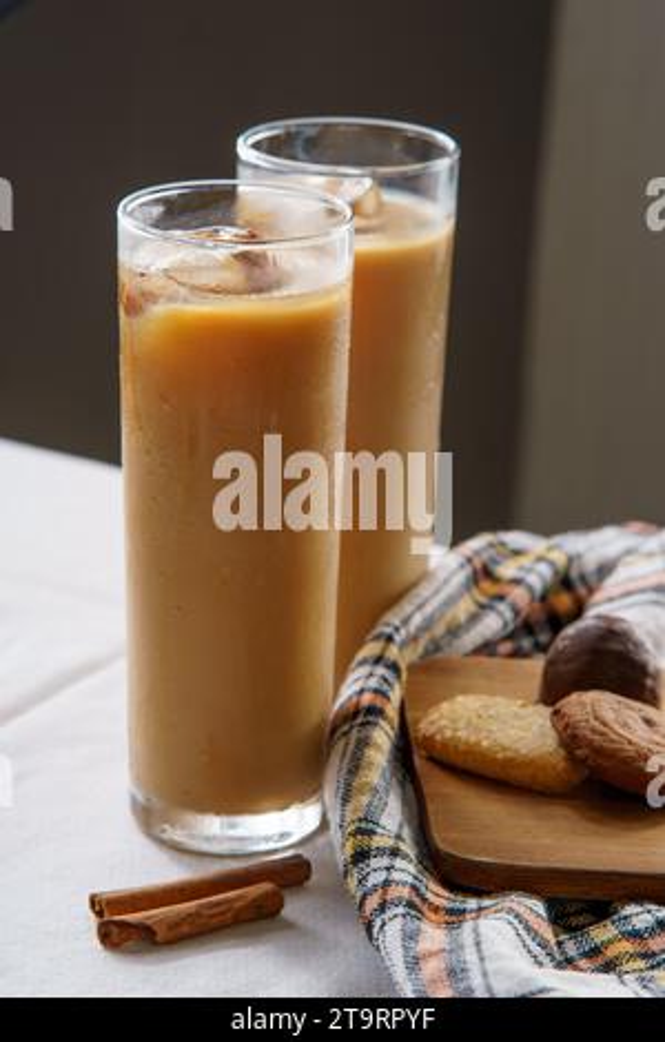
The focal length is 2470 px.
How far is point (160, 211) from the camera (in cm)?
61.9
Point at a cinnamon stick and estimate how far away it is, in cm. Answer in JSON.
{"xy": [202, 885], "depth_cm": 60.9}
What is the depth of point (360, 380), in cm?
68.4
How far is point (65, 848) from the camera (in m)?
0.62
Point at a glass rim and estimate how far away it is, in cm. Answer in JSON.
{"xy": [224, 187], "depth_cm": 62.8}
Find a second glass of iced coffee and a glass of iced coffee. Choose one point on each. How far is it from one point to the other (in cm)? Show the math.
Second glass of iced coffee: pixel (380, 318), depth ≈ 67.7 cm
Glass of iced coffee: pixel (227, 502), depth ≈ 60.6 cm
Difference across the image ≈ 6.4 cm
Depth difference = 67.7 − 60.6 = 7.1 cm
Straight-line distance = √(difference across the image² + depth difference²) = √(6.4² + 7.1²) = 9.6 cm
